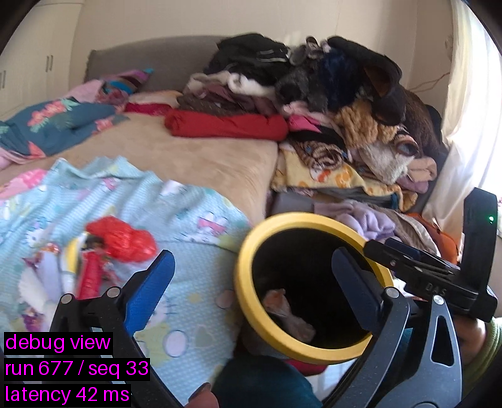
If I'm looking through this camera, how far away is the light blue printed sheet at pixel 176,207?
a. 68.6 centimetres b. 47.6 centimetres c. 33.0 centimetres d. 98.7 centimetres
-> c
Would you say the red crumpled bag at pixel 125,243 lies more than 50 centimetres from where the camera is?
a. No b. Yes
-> a
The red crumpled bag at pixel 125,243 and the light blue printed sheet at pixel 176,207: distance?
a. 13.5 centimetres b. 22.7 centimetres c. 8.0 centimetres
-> a
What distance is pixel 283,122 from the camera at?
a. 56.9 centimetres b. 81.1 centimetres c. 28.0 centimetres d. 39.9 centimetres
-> b
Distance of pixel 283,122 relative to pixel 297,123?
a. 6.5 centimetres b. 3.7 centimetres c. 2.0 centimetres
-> a
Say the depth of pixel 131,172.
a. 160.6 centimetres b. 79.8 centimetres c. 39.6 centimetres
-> c
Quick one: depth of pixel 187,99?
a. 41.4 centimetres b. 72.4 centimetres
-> b
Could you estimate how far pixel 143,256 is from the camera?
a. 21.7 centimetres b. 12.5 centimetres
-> a
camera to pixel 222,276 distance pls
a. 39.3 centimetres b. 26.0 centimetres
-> b
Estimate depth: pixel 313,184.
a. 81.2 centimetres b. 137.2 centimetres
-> a
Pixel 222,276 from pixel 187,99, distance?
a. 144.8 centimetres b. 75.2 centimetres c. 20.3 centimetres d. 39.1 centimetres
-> b
